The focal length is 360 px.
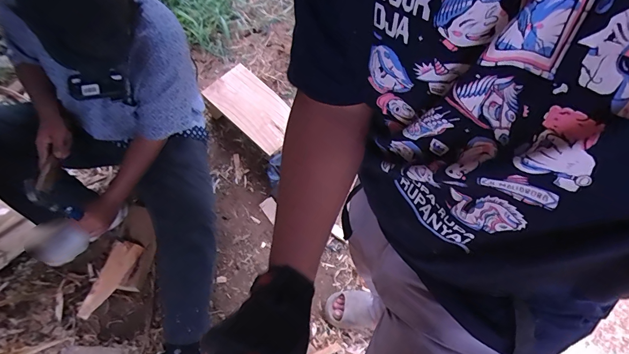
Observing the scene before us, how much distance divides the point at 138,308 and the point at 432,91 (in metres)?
1.132

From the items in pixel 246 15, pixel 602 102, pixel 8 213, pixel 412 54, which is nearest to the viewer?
pixel 602 102

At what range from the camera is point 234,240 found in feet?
4.014

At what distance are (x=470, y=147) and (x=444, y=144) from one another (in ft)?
0.075

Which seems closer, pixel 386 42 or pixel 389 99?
pixel 386 42

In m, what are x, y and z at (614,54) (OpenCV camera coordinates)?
(0.125, -0.051, 0.149)

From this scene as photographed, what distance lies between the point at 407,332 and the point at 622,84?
1.485 feet

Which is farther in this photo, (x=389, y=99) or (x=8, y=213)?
(x=8, y=213)

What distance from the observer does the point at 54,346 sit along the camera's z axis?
3.241ft

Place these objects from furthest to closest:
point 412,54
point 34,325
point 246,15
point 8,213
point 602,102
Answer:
point 246,15 > point 8,213 > point 34,325 > point 412,54 > point 602,102

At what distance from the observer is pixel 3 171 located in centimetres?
99.2

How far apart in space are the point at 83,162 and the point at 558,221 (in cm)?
114.6

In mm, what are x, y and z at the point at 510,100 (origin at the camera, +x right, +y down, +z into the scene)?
(109, -43, 199)

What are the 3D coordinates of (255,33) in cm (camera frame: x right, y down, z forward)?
(-24.6, -60.0, 149.4)

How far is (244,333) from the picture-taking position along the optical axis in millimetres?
309

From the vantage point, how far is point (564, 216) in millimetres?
206

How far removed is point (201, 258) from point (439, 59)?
0.934m

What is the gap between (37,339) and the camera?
1.017 metres

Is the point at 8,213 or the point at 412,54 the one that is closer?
the point at 412,54

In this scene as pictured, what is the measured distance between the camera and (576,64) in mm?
162

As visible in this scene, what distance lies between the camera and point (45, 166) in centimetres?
91.9

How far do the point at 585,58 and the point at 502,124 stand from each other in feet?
0.195

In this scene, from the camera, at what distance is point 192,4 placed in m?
1.477
